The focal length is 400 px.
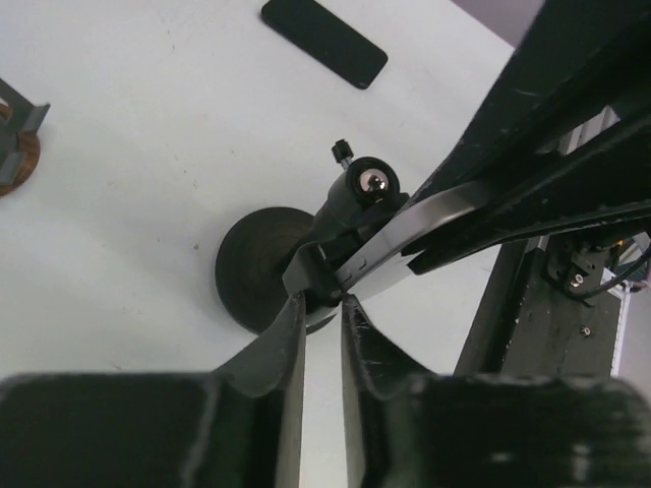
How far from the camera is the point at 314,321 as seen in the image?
15.7 centimetres

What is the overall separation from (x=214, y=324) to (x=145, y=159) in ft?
0.510

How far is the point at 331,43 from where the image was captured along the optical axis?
1.494ft

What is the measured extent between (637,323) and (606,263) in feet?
0.245

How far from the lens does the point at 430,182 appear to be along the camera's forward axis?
11.6 centimetres

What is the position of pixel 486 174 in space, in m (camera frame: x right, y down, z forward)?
(0.043, -0.020, 0.108)

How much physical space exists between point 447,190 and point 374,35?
18.12 inches

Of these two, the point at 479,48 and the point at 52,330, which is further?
the point at 479,48

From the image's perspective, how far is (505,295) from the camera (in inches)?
16.24

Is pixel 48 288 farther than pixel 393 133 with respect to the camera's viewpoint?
No

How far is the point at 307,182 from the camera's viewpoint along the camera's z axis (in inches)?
15.09

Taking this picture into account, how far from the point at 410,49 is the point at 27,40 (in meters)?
0.408

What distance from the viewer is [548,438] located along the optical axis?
0.031m

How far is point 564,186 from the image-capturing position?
0.293 ft

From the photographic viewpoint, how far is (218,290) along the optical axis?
309mm

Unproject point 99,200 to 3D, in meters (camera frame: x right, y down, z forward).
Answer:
(-0.183, -0.037, 0.315)

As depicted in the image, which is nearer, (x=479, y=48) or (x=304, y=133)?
(x=304, y=133)
